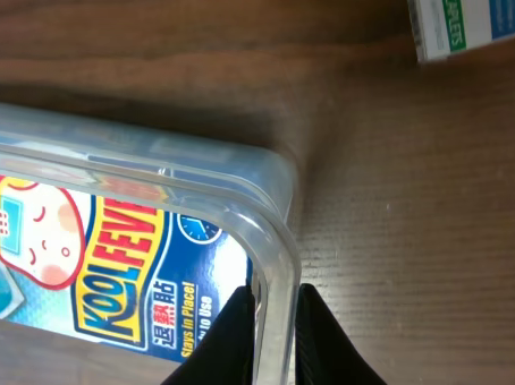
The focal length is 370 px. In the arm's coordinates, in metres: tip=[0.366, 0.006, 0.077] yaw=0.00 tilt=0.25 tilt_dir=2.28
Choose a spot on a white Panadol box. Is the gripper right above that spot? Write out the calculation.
White Panadol box: at (471, 11)
Going straight down, the gripper lands at: (304, 209)
Gap right in the picture ~ 0.056 m
Gap up in the picture ~ 0.083 m
Picture right, in the arm's axes = (cos(yaw), sin(yaw)) = (cos(0.00), sin(0.00)) = (1.000, 0.000)
Picture up, in the arm's axes = (-sin(yaw), cos(yaw)) = (0.000, 1.000)
Move = gap right * picture right + gap up * picture up = 0.056 * (1.000, 0.000) + 0.083 * (0.000, 1.000) = (0.056, 0.083) m
New position = tip + move = (0.366, 0.006) + (0.056, 0.083) = (0.422, 0.089) m
Length of the move = sqrt(0.056**2 + 0.083**2) = 0.100 m
Lined up (within 0.02 m)? 0.100 >= 0.02, so no
